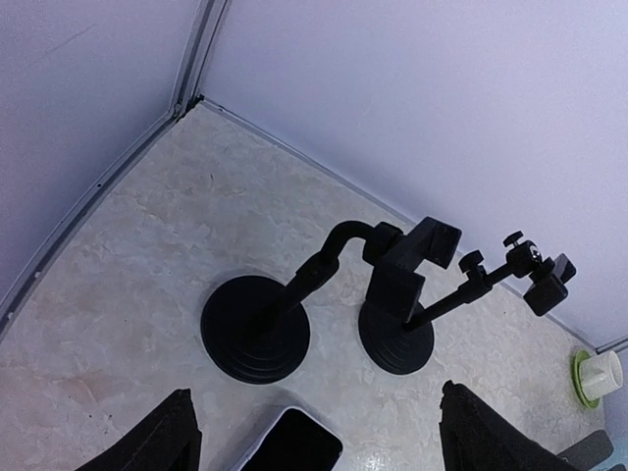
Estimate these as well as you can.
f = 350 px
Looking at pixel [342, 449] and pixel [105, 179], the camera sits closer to pixel [342, 449].
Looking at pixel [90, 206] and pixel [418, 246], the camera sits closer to pixel [418, 246].
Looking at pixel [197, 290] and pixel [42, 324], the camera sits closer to pixel [42, 324].
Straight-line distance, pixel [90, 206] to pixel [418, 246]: 13.3 in.
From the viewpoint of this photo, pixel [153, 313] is 11.8 in away.
